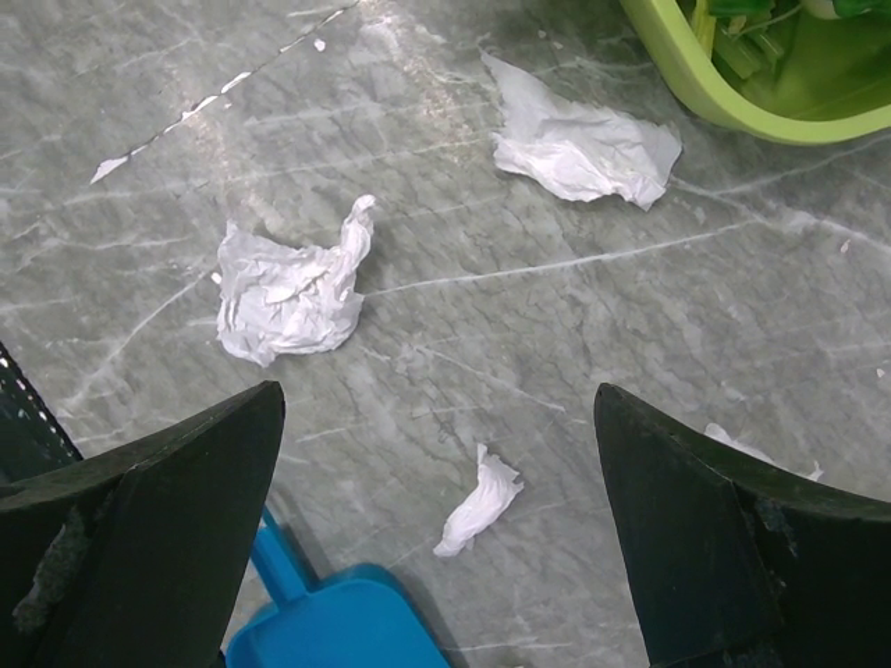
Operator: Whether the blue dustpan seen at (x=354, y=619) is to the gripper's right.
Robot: no
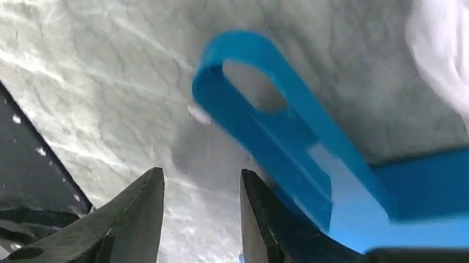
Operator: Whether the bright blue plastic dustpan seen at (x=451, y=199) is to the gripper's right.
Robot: yes
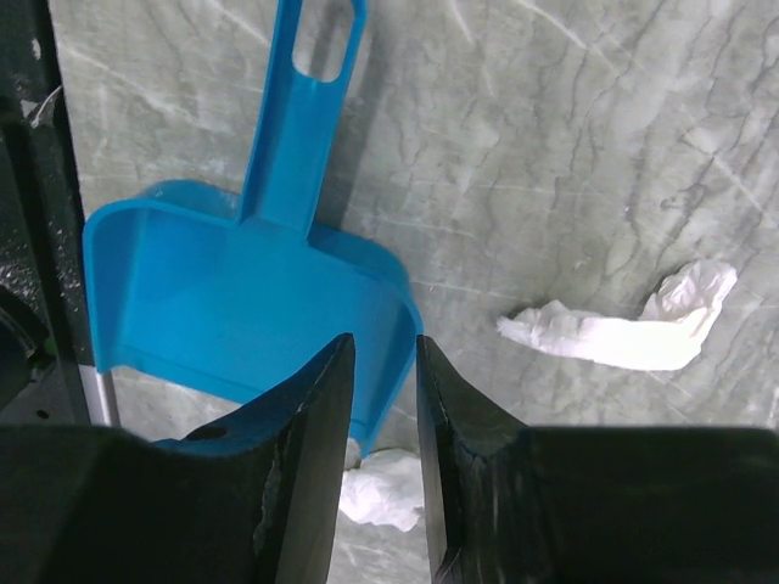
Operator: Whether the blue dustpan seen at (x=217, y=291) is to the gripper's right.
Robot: no
